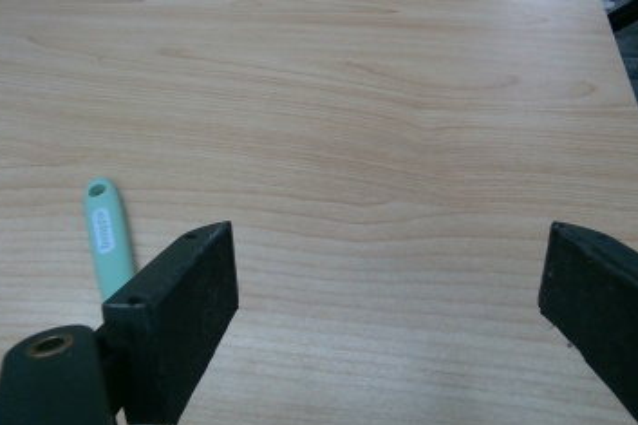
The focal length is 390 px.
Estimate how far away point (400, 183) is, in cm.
18.5
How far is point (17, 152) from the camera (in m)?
0.20
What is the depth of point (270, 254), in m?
0.17
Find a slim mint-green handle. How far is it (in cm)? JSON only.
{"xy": [103, 212], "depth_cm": 17.1}
